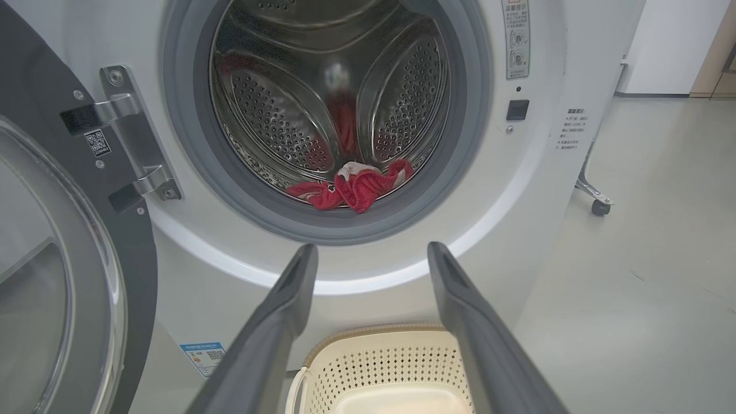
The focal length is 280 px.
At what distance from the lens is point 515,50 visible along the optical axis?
0.260 m

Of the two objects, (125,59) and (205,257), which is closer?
(125,59)

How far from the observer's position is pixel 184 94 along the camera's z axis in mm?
273

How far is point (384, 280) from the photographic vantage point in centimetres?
41.5

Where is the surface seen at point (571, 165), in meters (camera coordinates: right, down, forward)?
(0.231, -0.063, 0.314)

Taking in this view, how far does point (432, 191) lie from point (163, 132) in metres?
0.306

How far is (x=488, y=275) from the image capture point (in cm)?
41.5

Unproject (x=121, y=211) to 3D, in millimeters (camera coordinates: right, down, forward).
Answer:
(-219, -9, 241)

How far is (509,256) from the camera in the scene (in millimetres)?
394

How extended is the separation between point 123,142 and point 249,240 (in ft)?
0.552

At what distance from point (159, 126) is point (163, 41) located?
0.266 feet

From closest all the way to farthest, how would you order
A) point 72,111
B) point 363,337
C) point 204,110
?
point 72,111 → point 204,110 → point 363,337

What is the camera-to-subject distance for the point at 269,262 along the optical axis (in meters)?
0.387

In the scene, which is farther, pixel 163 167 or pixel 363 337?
pixel 363 337

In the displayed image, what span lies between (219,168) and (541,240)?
16.55 inches

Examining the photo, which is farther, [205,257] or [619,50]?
[205,257]

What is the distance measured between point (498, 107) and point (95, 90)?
38.7 centimetres

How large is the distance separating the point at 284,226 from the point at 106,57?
0.237 meters

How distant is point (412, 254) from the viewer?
0.402m

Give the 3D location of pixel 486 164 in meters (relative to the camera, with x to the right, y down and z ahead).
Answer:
(0.138, -0.066, 0.328)

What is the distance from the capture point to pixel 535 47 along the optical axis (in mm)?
258

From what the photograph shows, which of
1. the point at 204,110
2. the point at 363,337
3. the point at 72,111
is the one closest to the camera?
the point at 72,111

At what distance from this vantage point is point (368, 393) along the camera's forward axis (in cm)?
49.6
